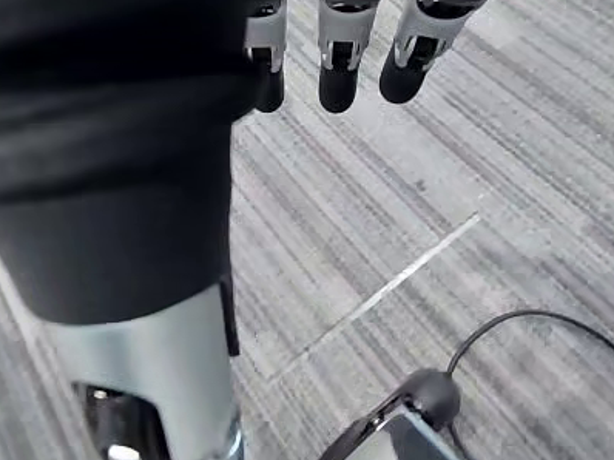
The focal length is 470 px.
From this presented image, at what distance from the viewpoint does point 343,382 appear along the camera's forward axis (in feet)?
1.731

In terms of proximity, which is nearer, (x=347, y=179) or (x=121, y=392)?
(x=121, y=392)

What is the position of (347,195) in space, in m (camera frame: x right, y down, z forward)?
(0.051, -0.045, 0.595)

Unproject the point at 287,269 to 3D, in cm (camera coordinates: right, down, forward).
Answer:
(-2.5, 4.9, 58.2)

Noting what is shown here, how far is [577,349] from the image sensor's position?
0.491 meters

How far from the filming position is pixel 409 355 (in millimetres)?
522

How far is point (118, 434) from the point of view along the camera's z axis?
0.216 ft

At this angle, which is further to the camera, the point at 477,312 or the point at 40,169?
the point at 477,312

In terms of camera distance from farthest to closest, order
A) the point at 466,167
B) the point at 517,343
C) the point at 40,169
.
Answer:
the point at 466,167
the point at 517,343
the point at 40,169

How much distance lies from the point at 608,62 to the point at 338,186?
348 millimetres

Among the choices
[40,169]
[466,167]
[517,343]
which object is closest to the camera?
[40,169]

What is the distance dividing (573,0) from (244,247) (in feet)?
1.724

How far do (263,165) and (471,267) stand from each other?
293mm

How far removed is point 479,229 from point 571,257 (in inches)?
3.69

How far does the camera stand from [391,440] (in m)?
0.236

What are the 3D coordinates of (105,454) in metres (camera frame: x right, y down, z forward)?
(-0.030, 0.033, 0.068)

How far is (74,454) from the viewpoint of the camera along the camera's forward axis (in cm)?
56.7

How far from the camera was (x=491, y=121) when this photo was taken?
58.5 cm

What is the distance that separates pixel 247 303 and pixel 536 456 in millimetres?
336

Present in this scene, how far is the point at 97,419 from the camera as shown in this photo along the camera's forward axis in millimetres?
67

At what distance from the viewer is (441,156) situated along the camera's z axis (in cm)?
58.5

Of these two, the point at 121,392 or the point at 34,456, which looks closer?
the point at 121,392

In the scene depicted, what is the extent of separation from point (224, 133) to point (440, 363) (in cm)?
50.2
